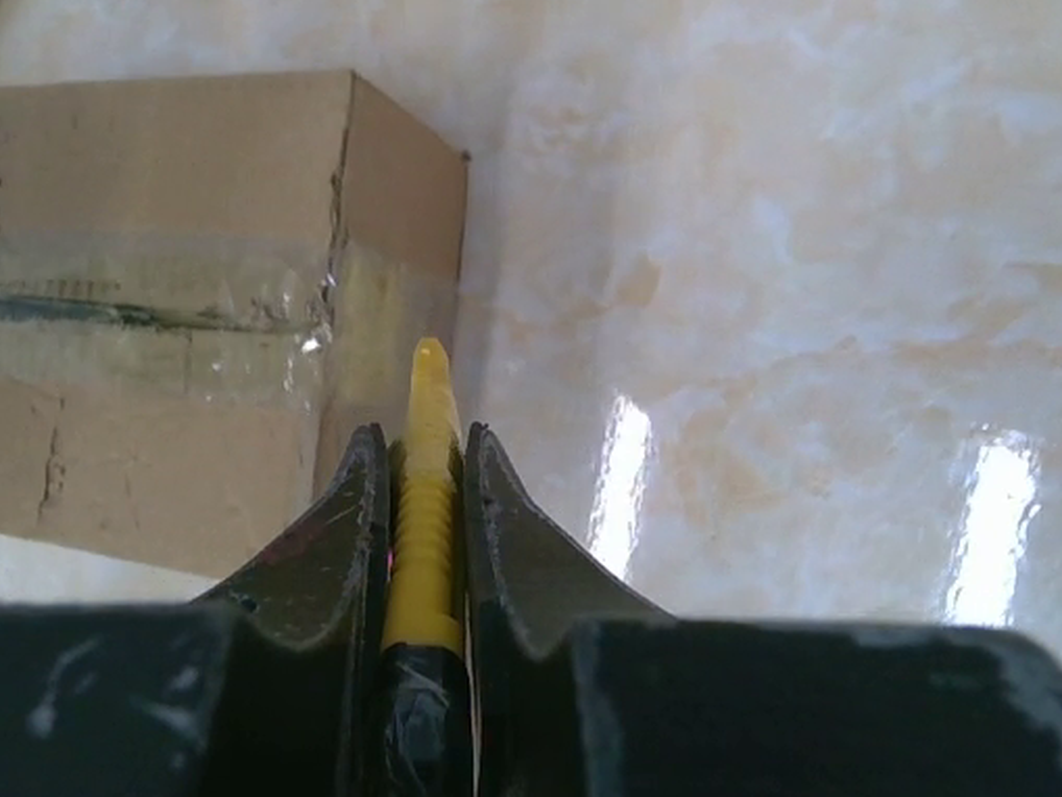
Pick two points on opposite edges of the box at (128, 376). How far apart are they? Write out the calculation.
Real size ~ 16.5 cm
Opposite edges: (128, 82), (128, 558)
Size in the image = 558 - 82 = 476 px
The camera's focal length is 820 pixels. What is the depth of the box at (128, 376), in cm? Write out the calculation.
Depth = focal length * real size / size in the image = 820 * 16.5 / 476 = 28.4 cm
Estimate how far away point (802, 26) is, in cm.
30.5
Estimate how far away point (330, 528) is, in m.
0.098
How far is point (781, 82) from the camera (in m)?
0.306
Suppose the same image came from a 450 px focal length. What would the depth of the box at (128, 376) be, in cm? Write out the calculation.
Depth = focal length * real size / size in the image = 450 * 16.5 / 476 = 15.6 cm
